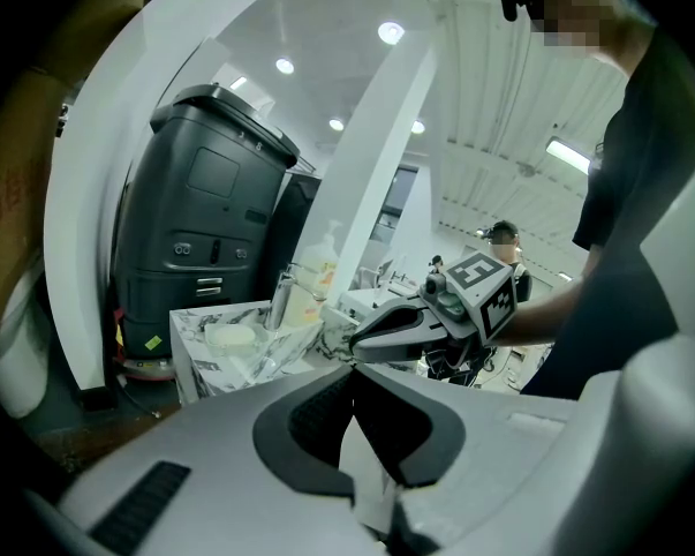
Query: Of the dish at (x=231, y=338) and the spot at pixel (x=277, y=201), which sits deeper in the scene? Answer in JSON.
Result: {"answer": "spot at pixel (x=277, y=201)"}
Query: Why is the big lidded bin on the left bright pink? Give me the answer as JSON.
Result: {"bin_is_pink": false, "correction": "The big lidded bin is dark grey or black, not pink."}
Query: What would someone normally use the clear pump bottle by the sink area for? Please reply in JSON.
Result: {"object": "pump bottle", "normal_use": "dispensing liquid such as hand soap"}
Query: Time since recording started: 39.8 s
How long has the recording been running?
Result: 39.8 seconds
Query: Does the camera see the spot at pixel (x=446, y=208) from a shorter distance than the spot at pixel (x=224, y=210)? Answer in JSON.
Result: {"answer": false}
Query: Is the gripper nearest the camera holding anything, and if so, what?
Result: Nothing that can be seen
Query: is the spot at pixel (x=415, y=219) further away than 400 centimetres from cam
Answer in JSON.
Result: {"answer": true}
